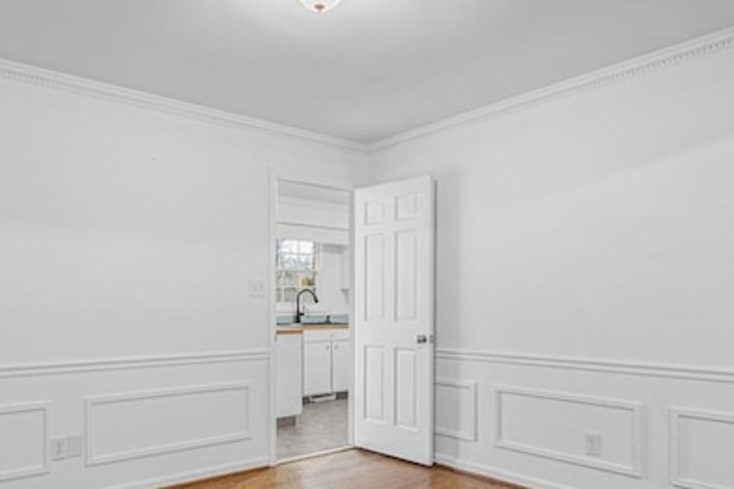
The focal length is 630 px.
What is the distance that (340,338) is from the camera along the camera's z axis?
7.55m

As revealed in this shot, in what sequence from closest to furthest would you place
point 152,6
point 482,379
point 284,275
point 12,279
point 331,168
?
point 152,6 → point 12,279 → point 482,379 → point 331,168 → point 284,275

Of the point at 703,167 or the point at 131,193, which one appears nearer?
the point at 703,167

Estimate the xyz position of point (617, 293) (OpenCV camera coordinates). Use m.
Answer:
(1.43, 0.29, 3.66)

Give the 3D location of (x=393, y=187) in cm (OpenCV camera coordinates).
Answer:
(20, -43, 490)

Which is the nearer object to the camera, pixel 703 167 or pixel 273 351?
pixel 703 167

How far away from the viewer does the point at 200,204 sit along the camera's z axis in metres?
4.30

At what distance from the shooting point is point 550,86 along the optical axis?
4.01m

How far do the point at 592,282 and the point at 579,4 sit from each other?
1.59 meters

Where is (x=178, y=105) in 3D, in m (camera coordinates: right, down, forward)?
(-1.24, -0.91, 4.21)

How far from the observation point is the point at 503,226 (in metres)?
4.30

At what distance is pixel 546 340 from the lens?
13.1 feet

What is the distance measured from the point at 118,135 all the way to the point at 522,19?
2.47 m

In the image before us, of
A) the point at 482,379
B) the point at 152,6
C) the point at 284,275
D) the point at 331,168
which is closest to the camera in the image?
the point at 152,6

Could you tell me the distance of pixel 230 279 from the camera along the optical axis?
4.41 m

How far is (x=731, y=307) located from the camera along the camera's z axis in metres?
3.18

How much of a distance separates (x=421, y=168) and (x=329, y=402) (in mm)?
3511

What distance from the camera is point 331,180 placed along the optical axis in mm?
5079

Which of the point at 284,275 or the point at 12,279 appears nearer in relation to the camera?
the point at 12,279

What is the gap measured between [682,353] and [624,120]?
4.39 feet

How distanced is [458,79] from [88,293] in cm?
256

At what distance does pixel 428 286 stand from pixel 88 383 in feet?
7.72

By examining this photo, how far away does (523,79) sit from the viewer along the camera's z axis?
389cm
